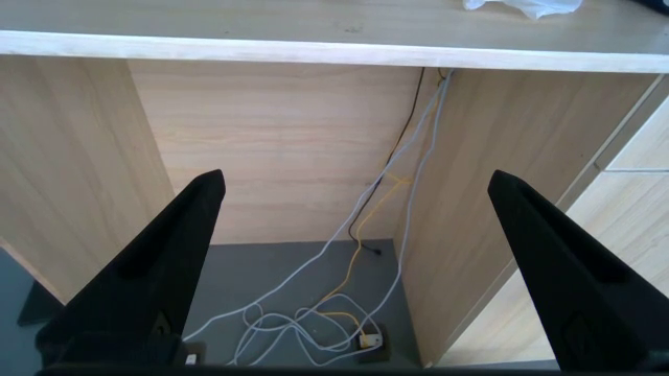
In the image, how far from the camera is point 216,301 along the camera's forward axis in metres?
1.110

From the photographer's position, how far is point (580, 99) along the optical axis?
46.8 cm

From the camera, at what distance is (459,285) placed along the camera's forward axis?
0.812m

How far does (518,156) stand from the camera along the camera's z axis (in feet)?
1.939

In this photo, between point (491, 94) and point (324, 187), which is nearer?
point (491, 94)

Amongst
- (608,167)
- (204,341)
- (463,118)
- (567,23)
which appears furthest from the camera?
(204,341)

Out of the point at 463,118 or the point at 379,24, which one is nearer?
the point at 379,24

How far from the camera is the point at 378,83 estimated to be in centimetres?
83.8

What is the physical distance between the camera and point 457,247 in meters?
0.811

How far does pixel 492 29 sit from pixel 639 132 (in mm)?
214

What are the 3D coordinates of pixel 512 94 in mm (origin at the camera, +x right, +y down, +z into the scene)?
(302, -184, 605)

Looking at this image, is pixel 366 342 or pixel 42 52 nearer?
pixel 42 52

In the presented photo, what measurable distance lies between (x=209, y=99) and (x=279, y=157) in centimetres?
23.7

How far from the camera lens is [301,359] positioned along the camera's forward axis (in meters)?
1.054

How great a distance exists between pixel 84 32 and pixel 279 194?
829 mm

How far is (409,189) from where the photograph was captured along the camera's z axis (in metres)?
1.094

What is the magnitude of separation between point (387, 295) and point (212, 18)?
3.312 feet

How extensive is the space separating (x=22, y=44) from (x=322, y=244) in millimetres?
1045

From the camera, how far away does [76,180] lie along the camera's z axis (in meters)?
0.590

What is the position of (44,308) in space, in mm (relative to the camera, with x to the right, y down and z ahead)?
(-835, 303, 1016)

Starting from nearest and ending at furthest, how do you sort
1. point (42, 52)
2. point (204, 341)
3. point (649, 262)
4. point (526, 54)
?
point (42, 52) → point (526, 54) → point (649, 262) → point (204, 341)

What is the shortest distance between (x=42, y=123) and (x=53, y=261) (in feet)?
0.685

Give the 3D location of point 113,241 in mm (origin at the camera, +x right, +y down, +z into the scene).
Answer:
(-443, 79, 701)
